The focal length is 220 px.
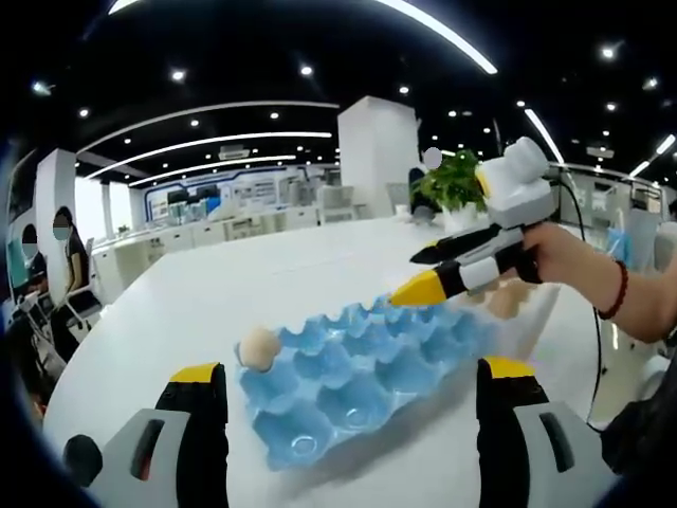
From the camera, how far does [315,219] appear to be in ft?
9.658

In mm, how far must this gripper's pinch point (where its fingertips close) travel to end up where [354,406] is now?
60

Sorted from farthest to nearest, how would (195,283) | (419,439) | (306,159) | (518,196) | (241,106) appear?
(306,159) → (241,106) → (195,283) → (518,196) → (419,439)

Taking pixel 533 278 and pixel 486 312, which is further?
pixel 486 312

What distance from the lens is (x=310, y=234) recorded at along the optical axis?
999mm

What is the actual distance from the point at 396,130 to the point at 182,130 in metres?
4.493

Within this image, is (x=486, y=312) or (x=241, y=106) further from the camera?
(x=241, y=106)

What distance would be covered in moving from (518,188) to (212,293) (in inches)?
20.36

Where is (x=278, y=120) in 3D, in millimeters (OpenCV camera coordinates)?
(-1569, -3197, 4264)

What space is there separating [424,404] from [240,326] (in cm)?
25.8

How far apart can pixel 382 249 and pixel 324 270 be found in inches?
9.15

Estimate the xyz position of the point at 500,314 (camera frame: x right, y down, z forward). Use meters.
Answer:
(0.177, 0.064, 0.210)

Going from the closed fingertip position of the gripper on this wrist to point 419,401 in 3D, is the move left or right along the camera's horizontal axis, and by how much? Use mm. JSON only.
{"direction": "right", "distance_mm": 64}

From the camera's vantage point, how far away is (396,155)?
11.490 feet

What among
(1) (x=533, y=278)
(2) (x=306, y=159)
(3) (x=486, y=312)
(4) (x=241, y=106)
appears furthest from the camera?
(2) (x=306, y=159)

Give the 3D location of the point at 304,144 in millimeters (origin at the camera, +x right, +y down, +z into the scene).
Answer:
(-1281, -3424, 5981)

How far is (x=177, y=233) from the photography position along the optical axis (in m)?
2.093

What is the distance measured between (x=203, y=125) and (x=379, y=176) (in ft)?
12.970

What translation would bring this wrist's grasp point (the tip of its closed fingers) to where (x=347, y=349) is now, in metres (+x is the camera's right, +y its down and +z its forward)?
(0.003, 0.030, 0.066)

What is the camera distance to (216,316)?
0.313 metres

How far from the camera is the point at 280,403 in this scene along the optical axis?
0.139m

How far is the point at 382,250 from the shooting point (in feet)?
2.125

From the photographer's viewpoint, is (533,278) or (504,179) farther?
(533,278)

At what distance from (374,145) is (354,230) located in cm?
288.3

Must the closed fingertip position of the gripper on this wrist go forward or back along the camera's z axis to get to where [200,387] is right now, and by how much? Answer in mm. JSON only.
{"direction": "back", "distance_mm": 56}

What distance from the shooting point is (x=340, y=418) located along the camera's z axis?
0.421ft

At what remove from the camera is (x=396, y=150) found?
3.483 meters
